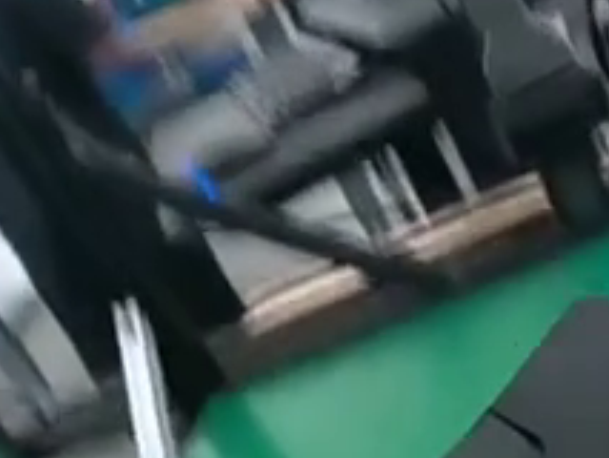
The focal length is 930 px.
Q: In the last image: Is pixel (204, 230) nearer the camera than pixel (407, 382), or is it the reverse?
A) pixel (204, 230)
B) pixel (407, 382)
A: B) pixel (407, 382)
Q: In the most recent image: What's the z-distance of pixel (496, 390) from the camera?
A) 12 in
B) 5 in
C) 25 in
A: C) 25 in
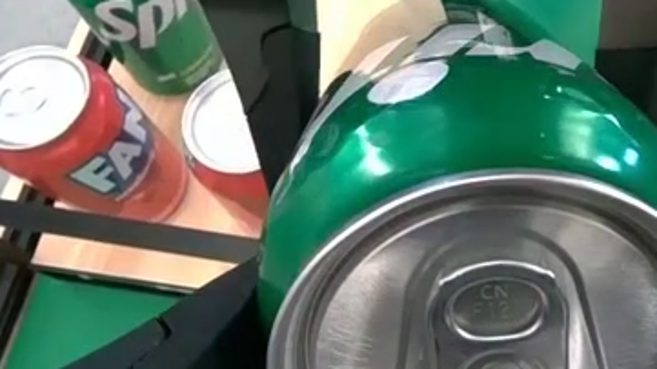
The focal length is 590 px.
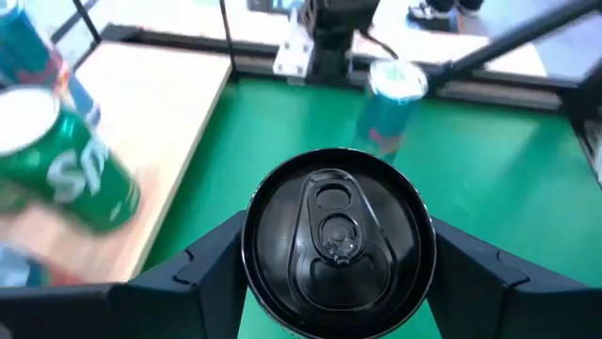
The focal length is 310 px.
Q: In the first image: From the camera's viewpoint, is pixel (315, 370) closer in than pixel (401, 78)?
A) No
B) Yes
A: B) Yes
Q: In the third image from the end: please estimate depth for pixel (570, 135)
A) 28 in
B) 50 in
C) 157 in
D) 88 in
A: A) 28 in
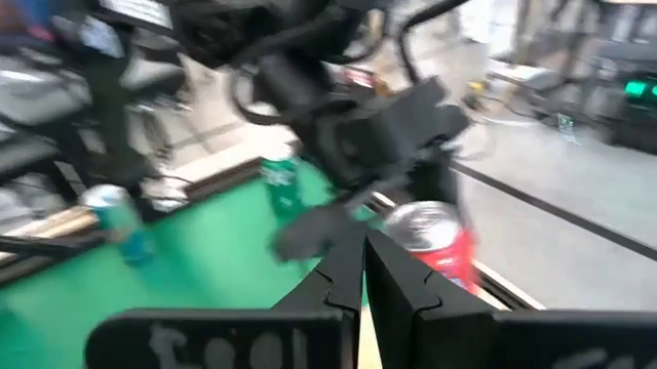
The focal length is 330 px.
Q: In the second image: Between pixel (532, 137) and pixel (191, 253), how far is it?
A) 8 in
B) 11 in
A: A) 8 in
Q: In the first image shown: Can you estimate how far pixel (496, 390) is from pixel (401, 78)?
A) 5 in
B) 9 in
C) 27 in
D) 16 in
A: C) 27 in
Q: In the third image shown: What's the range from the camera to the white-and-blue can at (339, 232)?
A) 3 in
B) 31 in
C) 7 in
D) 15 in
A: A) 3 in
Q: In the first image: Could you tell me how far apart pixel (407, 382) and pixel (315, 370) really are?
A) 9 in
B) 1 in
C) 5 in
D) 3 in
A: C) 5 in
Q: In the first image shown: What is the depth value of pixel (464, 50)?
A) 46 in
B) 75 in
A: A) 46 in
